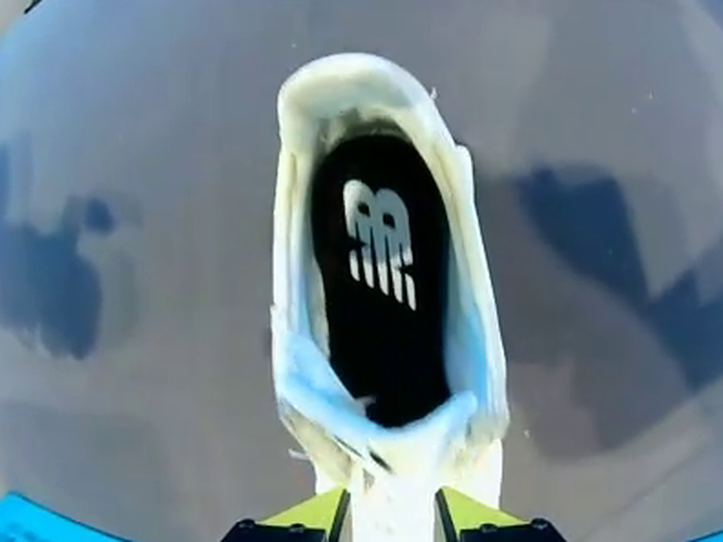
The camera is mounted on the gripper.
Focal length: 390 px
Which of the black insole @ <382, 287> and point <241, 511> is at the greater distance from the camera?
Between point <241, 511> and the black insole @ <382, 287>, the one that lies farther from the camera is point <241, 511>.
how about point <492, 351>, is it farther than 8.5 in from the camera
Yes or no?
no
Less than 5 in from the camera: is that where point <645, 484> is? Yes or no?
no
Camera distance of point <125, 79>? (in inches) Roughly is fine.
The distance between the lens and point <125, 79> is 10 in.
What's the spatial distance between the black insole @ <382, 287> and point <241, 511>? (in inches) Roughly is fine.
The black insole @ <382, 287> and point <241, 511> are 8 in apart.
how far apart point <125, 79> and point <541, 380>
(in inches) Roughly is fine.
The distance separating point <125, 79> and point <541, 380> is roughly 15 in.
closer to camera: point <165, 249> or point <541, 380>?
Comparing point <165, 249> and point <541, 380>, the smaller distance from the camera belongs to point <541, 380>.
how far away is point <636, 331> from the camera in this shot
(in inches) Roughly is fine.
In camera coordinates, point <636, 331> has a depth of 8 in.
